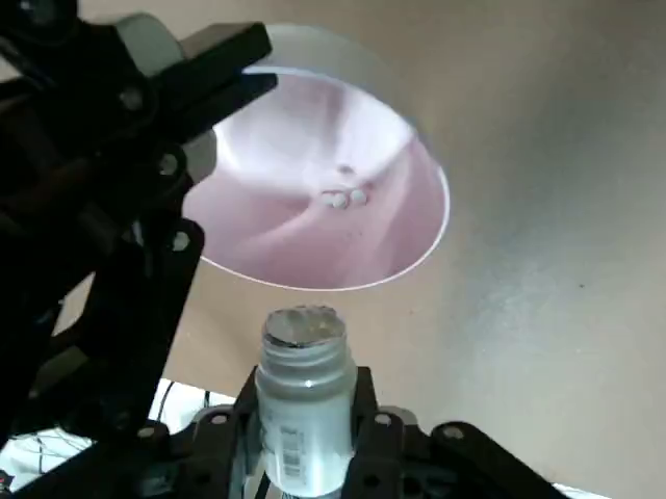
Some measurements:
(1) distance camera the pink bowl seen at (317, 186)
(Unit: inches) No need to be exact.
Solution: 9
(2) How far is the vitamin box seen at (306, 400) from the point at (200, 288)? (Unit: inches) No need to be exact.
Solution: 13
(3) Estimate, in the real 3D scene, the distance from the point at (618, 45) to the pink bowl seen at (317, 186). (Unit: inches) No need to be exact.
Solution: 7
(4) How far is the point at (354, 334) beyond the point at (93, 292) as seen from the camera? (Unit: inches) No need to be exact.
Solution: 12
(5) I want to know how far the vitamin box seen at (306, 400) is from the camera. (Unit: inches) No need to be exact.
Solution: 5
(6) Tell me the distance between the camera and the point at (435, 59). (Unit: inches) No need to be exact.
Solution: 10
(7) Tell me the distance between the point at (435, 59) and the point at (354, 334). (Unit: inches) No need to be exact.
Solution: 10
